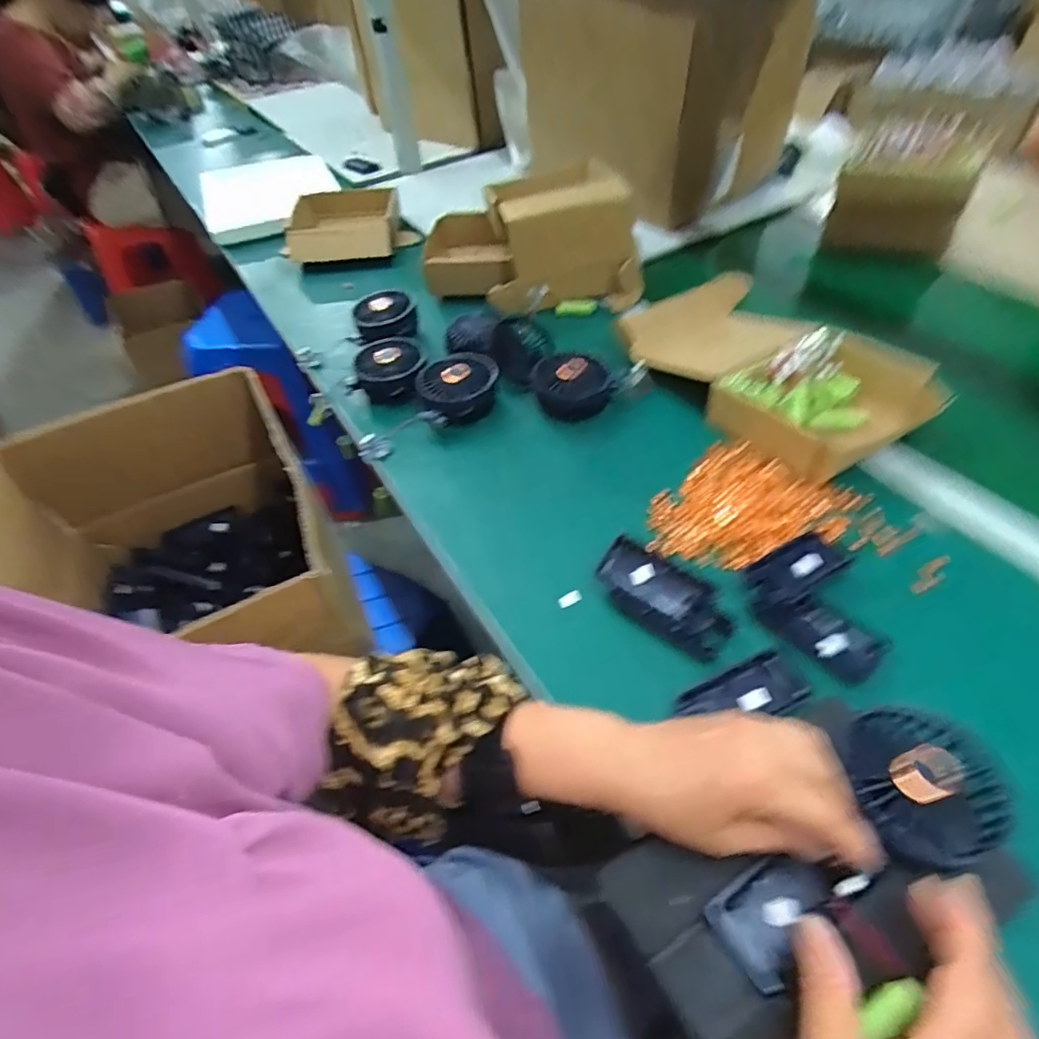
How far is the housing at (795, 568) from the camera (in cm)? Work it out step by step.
Opposite edges: (749, 599), (840, 547)
True span ≈ 8.6 cm
Span in pixels = √((840 − 749)² + (599 − 547)²) = 105 px
Focal length ≈ 570 px
Distance = focal length × true span / span in pixels = 570 × 8.6 / 105 = 46.7 cm
